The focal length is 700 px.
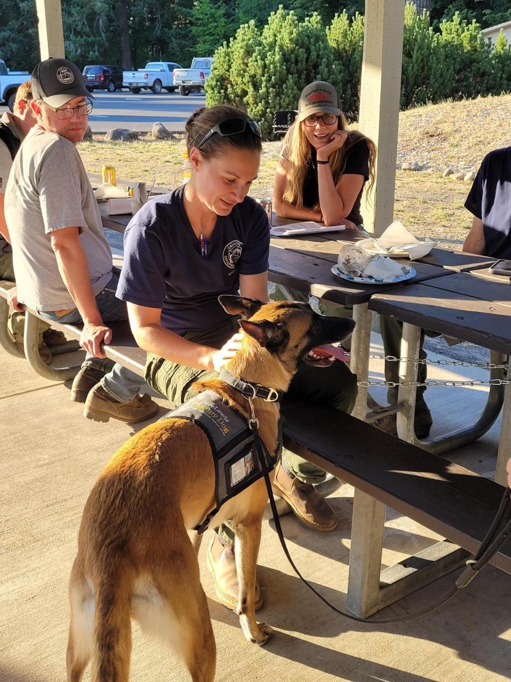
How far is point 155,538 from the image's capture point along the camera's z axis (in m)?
1.88

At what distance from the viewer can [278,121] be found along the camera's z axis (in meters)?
7.03

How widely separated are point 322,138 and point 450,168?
969 cm

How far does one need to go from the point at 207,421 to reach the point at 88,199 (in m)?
1.85

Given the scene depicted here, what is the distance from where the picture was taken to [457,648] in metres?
2.46

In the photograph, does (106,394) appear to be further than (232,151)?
Yes

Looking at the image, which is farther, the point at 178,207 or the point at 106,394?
the point at 106,394

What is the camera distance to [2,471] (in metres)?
3.61

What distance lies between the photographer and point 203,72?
34625 mm

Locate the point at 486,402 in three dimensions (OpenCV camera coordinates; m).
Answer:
(1.35, 0.35, 4.05)

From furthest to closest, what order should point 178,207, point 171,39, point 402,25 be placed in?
point 171,39
point 402,25
point 178,207

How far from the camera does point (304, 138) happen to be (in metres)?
4.27

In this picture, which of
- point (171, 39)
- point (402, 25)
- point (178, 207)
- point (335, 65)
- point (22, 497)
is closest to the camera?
point (178, 207)

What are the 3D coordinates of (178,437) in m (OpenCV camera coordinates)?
(-0.24, 0.29, 2.13)

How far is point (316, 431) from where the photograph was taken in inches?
103

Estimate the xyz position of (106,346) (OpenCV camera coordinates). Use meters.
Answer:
(-0.72, 0.03, 3.36)

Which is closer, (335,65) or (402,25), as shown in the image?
(402,25)

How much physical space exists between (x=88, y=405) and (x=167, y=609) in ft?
6.75

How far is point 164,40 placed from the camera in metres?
47.6

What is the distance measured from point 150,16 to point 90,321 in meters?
49.4

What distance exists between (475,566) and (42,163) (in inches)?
104

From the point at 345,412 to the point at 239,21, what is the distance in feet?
140

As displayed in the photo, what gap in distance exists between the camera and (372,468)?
7.74 feet
